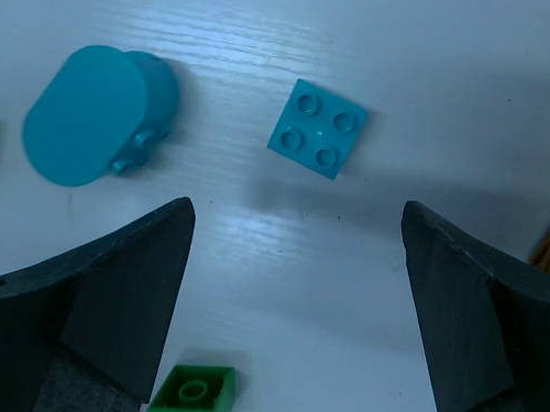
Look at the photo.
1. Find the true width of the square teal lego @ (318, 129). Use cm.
Just about 3.2cm.
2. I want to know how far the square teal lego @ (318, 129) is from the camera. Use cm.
Somewhere near 17.3cm.
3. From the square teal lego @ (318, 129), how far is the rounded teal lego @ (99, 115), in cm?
Just about 8.5cm.
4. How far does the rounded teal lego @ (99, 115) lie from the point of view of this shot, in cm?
Roughly 16.6cm from the viewpoint.
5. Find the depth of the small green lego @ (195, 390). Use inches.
Estimated at 8.2in.
